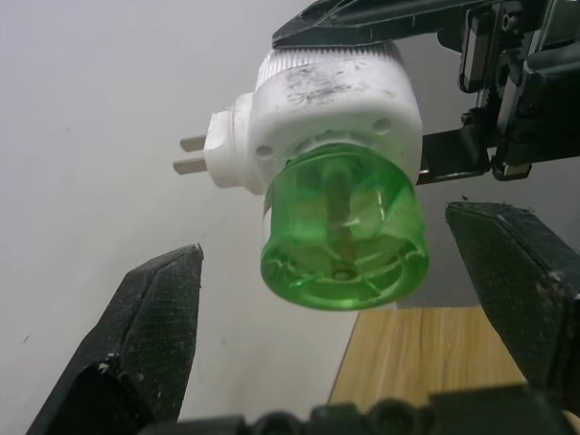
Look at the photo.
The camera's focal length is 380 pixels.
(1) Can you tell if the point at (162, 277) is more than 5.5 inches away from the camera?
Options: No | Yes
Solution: No
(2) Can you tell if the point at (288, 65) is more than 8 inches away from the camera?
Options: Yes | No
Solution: No
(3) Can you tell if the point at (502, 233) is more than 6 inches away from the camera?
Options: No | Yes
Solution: No
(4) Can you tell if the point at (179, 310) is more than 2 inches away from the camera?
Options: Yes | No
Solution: Yes
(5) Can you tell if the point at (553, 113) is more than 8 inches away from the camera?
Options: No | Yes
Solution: No
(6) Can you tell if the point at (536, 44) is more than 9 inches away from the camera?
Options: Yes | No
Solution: No
